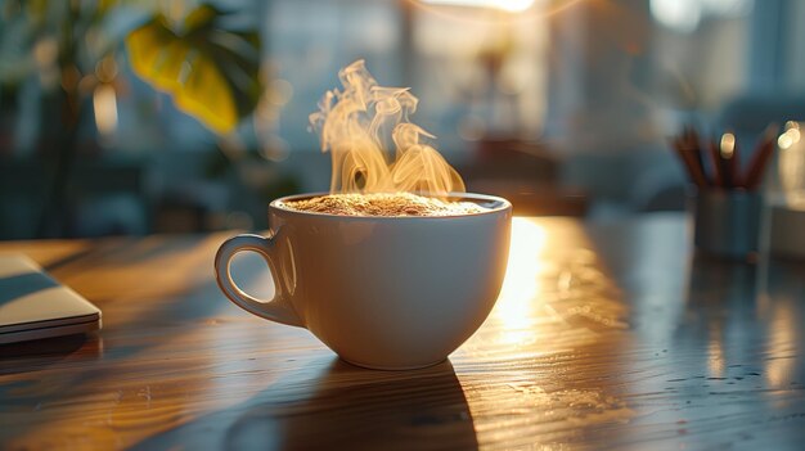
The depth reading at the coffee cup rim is 54.7 cm.
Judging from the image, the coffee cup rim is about 11.4 cm long.
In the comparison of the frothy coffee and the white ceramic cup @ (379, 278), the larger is the white ceramic cup.
